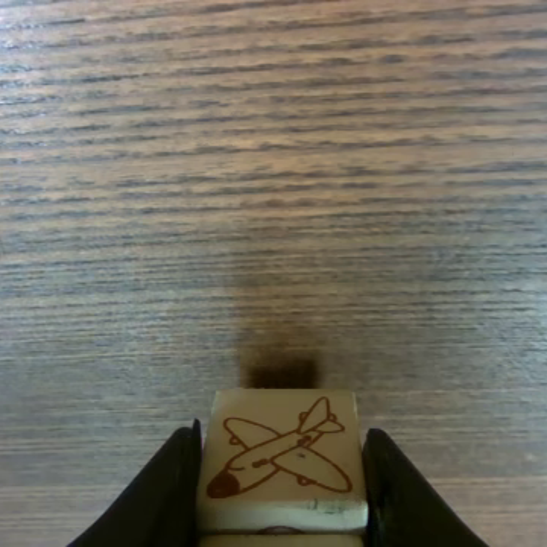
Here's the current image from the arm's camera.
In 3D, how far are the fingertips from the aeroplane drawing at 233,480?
16 mm.
